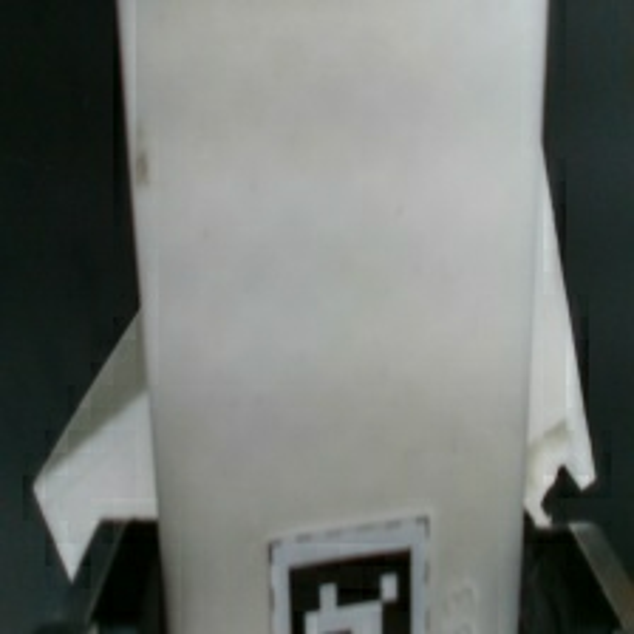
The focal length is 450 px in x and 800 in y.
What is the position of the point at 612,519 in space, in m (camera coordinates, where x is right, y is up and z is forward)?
(0.174, -0.070, 0.268)

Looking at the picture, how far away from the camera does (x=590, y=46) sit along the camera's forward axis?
22.3 cm

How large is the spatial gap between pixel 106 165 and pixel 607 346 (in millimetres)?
273

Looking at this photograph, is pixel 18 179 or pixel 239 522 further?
pixel 18 179

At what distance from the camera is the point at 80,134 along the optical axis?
223 mm

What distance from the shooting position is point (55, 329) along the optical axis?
239 millimetres

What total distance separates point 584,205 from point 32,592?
1.096ft

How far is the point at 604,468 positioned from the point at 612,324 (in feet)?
0.165

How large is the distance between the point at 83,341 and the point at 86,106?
70 mm

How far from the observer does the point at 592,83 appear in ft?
0.739

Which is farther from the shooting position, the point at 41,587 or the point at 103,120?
the point at 41,587

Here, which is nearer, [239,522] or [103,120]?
[239,522]

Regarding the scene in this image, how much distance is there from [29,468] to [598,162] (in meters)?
0.321

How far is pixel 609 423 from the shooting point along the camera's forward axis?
257 millimetres

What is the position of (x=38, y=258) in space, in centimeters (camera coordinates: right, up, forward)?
(-14.7, 1.5, 23.3)

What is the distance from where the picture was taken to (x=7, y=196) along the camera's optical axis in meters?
0.227

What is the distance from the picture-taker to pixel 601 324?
246mm

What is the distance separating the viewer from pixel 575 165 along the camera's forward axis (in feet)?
0.761

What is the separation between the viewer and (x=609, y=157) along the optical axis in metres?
0.232

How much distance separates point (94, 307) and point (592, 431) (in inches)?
11.00

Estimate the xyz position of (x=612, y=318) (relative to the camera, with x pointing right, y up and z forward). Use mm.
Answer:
(160, -2, 246)

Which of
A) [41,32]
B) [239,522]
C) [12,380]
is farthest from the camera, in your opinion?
[12,380]

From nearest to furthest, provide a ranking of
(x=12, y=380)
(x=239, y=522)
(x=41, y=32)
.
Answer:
(x=239, y=522) < (x=41, y=32) < (x=12, y=380)
